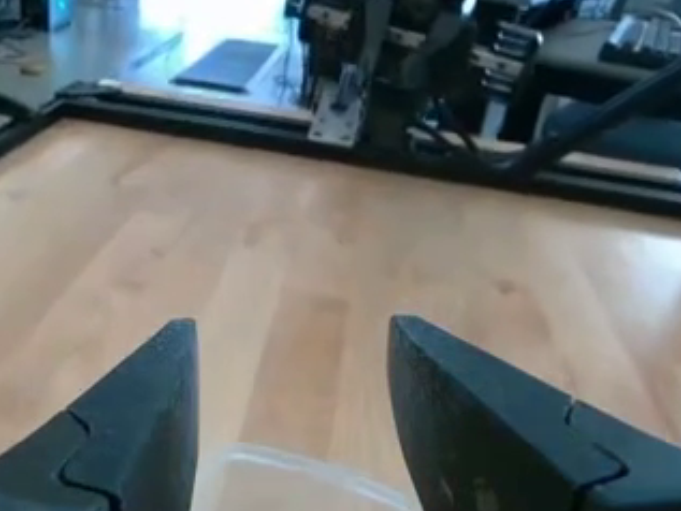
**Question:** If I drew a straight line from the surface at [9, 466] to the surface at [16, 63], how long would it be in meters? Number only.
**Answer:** 5.09

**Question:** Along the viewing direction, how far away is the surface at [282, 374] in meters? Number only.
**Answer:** 0.43

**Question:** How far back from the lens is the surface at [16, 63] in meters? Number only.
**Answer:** 4.44

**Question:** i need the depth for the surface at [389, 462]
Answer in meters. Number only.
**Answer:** 0.38

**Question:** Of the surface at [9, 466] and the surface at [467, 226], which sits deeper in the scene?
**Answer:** surface at [467, 226]

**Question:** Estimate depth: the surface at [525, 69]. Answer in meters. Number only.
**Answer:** 0.56

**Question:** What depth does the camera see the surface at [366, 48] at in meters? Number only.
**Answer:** 0.54

